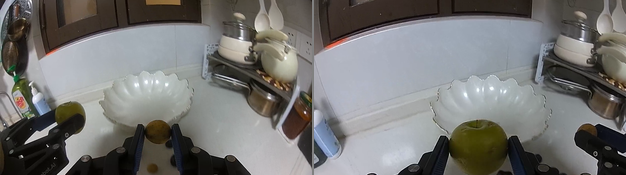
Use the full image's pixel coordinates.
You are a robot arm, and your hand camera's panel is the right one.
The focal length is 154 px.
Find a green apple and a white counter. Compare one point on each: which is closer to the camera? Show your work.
Green apple: pixel (478, 147), depth ~ 10.2 cm
White counter: pixel (367, 155), depth ~ 28.2 cm
Comparison: 10.2 < 28.2
Answer: green apple
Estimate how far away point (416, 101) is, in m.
0.411
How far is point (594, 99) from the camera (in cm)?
42.4
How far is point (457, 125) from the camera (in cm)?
37.1
